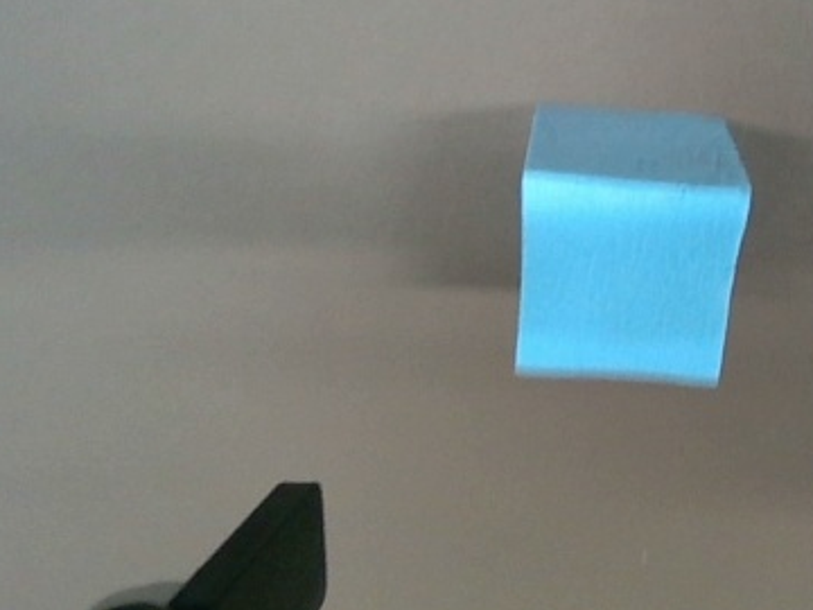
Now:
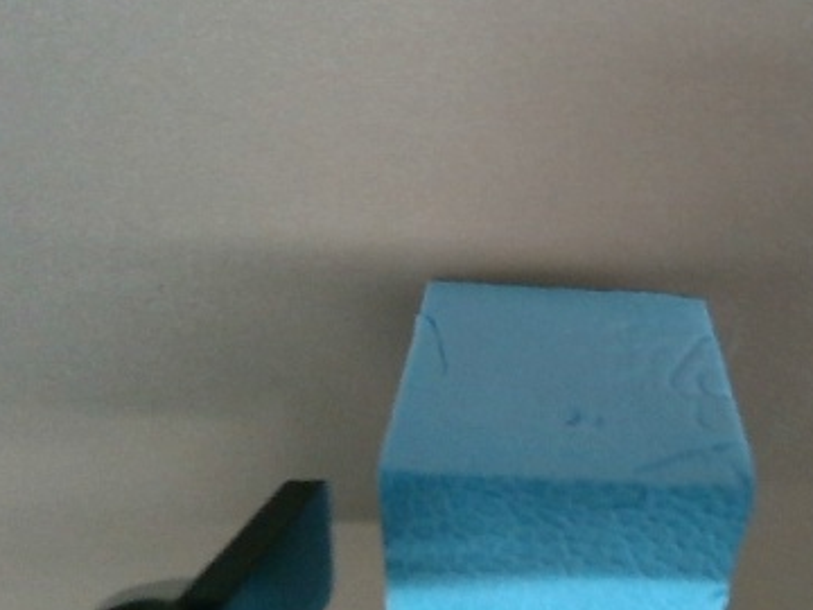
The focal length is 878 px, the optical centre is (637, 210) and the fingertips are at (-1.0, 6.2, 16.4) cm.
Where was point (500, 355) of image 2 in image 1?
[591, 139]
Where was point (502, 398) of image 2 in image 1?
[594, 155]
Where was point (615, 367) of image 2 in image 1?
[665, 144]
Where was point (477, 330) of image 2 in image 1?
[576, 125]
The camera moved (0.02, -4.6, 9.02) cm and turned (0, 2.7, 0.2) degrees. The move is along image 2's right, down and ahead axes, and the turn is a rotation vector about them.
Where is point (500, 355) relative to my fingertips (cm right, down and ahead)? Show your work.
In image 1: (591, 139)
Lens distortion: small
Corrected for the turn = (591, 139) rotated by (0, -2.7, -0.2) degrees = (549, 139)
Parallax in y = 139 - 355 = -216 px
Pixels from centre = 139 - 210 = -71 px
Depth = (focal length * move down - pixels from centre * move ahead) / parallax = (878 * (-4.6) - (-71) * 9.02) / (-216) = (-4038.8 - (-640.42)) / (-216) = -3398.38 / (-216) = 15.7 cm
Right of the camera = (x - centre x) * depth / focal length = (500 - 637) * 15.7 / 878 = -2.4 cm
Down from the camera = (y - centre y) * depth / focal length = (355 - 210) * 15.7 / 878 = 2.6 cm
From the fingertips = (right, down, depth) - fingertips = (-2.4, 2.6, 15.7) - (-1.0, 6.2, 16.4) = (-1.4, -3.6, -0.7) cm
Between the fingers? no
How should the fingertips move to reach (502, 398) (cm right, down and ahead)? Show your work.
In image 1: (594, 155)
Lens distortion: small
Corrected for the turn = (594, 155) rotated by (0, -2.7, -0.2) degrees = (552, 155)
Parallax in y = 155 - 398 = -243 px
Pixels from centre = 155 - 210 = -55 px
Depth = (focal length * move down - pixels from centre * move ahead) / parallax = (878 * (-4.6) - (-55) * 9.02) / (-243) = (-4038.8 - (-496.1)) / (-243) = -3542.7 / (-243) = 14.6 cm
Right of the camera = (x - centre x) * depth / focal length = (502 - 637) * 14.6 / 878 = -2.2 cm
Down from the camera = (y - centre y) * depth / focal length = (398 - 210) * 14.6 / 878 = 3.1 cm
From the fingertips = (right, down, depth) - fingertips = (-2.2, 3.1, 14.6) - (-1.0, 6.2, 16.4) = (-1.2, -3.1, -1.8) cm
Between the fingers? no
